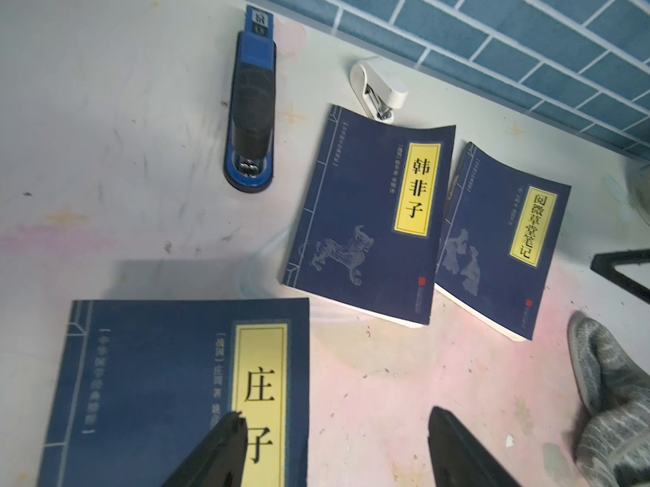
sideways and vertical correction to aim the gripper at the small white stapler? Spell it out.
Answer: Four centimetres right; ten centimetres up
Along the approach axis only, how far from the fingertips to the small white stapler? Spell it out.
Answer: Twenty-six centimetres
